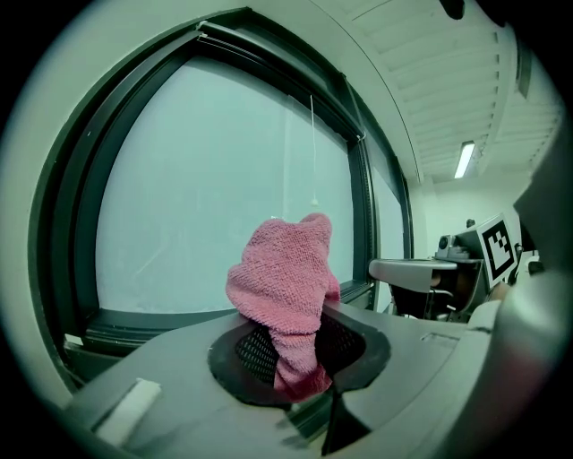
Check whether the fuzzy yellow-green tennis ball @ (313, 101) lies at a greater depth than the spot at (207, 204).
fuzzy yellow-green tennis ball not found
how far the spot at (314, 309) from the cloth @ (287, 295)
approx. 19 mm
